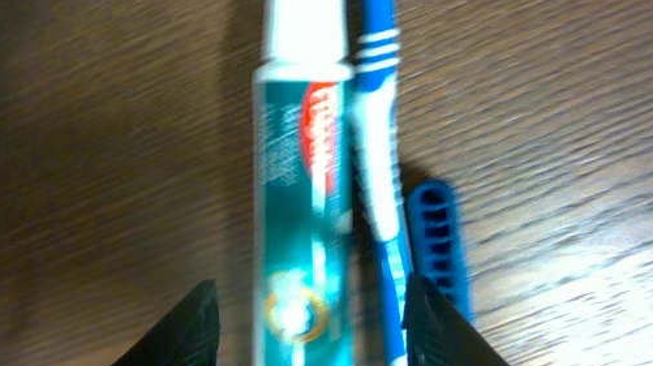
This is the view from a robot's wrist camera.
Relative to the gripper's fingertips, the toothbrush near (x=373, y=104) is positioned 1.9 centimetres to the right, 3.8 centimetres up and 2.7 centimetres forward.
You point straight at the blue comb near (x=434, y=216) after moving 3.5 centimetres to the right and 1.0 centimetres up.
The approach-axis offset between the TCP and the blue comb near (x=434, y=216) is 1.9 centimetres.
